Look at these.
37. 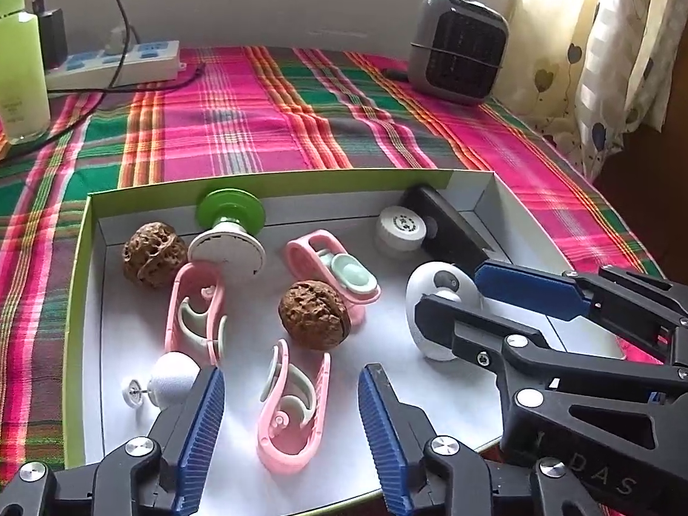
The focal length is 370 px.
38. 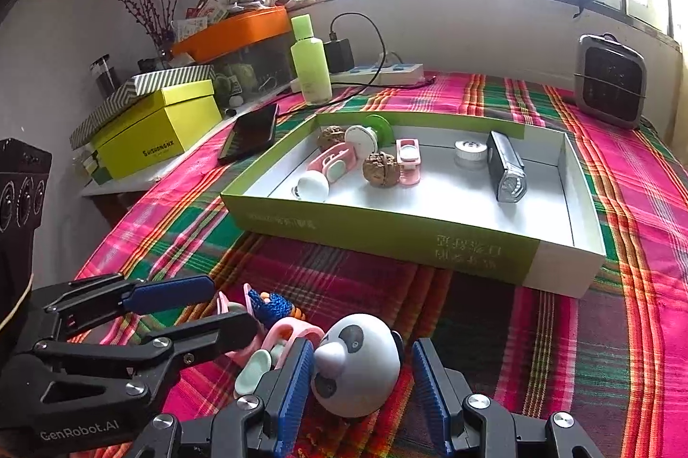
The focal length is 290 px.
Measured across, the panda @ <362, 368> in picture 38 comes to 3.4 centimeters.
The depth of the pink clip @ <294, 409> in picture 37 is 12.7 centimeters.
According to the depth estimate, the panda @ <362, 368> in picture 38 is 10.7 centimeters from the camera.
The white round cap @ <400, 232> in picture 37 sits 18.5 centimeters from the camera.
